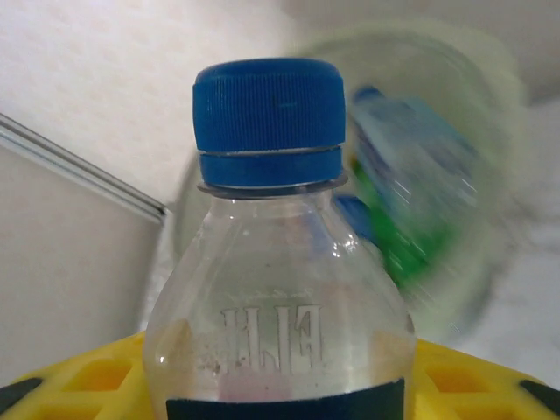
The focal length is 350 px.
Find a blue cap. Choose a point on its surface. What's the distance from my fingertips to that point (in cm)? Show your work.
Where the fingertips would meet: pixel (281, 345), depth ≈ 9.3 cm
Blue cap: pixel (269, 118), depth ≈ 6.6 cm
Ahead = object depth - fingertip depth = 6.6 - 9.3 = -2.7 cm
Right of the fingertips ≈ -0.3 cm
Down from the fingertips ≈ -5.4 cm
Distance = √(ahead² + right² + down²) = √((-2.7)² + (-0.3)² + (-5.4)²) = 6.0 cm
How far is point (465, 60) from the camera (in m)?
0.213
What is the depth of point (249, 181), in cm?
7.0
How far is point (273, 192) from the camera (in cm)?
7.1
